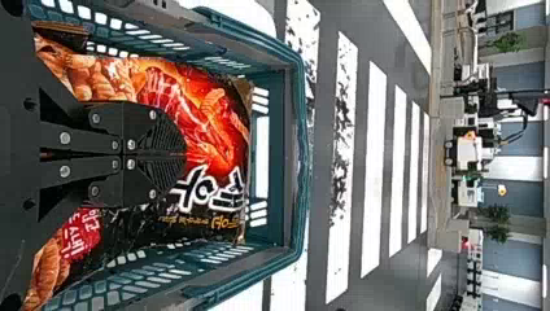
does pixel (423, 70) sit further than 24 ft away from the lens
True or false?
False.

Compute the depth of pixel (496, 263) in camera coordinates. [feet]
Its depth is about 36.5 ft.

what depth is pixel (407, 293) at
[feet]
14.4 ft, roughly.

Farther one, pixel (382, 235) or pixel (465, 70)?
Pixel (465, 70) is deeper.

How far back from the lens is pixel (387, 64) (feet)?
11.0 ft, roughly.

